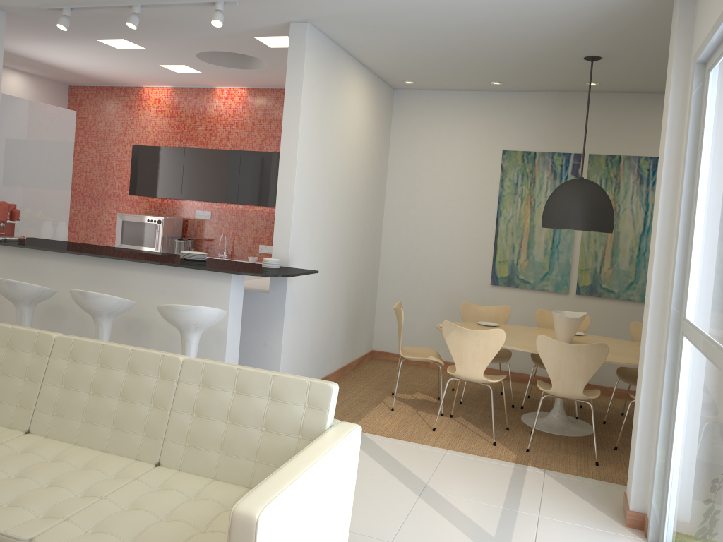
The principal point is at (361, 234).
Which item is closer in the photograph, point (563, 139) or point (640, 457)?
point (640, 457)

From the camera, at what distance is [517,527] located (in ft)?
11.5

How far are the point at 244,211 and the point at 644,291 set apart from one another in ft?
15.6

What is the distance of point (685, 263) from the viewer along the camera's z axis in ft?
11.1

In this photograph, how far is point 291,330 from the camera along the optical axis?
522cm

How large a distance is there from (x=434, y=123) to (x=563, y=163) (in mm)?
1504

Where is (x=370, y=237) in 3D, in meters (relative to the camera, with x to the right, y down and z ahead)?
(0.10, 0.04, 6.98)

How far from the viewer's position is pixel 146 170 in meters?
8.07

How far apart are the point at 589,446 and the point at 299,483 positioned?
354 cm

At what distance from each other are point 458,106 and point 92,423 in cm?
528

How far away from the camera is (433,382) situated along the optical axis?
21.6 ft

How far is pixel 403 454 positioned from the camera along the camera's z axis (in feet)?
14.6

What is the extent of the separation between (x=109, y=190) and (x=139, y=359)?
626cm

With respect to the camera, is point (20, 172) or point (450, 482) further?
point (20, 172)

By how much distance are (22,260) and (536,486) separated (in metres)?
4.33

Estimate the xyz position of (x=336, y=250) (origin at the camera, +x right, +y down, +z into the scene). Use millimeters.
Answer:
(-242, 162, 6036)

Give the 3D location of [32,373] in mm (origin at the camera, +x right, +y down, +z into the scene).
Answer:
(-1698, 721, 3229)

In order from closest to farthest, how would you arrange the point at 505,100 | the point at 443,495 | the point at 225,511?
the point at 225,511 → the point at 443,495 → the point at 505,100

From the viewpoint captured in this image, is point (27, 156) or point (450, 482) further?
point (27, 156)

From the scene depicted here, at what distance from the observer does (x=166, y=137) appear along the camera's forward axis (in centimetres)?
839

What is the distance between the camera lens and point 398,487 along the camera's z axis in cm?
391

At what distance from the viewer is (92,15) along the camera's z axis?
5.37m

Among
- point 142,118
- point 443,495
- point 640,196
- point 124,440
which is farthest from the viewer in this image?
point 142,118
